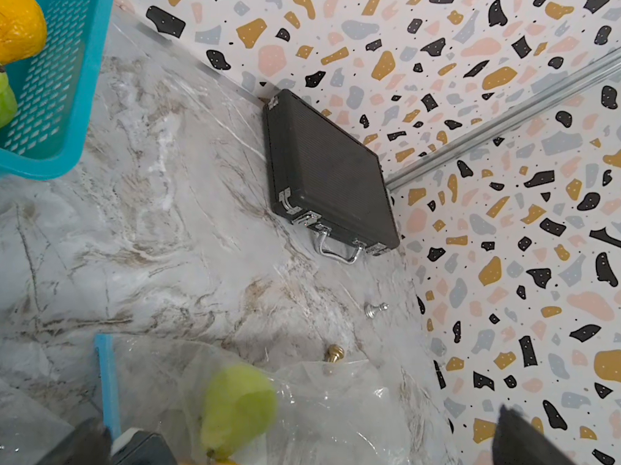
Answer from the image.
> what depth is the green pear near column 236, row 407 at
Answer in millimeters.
387 millimeters
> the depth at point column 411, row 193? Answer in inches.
41.1 inches
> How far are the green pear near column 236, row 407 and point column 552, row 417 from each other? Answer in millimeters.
663 millimeters
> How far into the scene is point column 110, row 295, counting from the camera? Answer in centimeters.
39.0 centimeters
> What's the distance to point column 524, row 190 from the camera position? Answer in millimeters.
884 millimeters
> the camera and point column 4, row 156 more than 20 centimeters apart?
yep
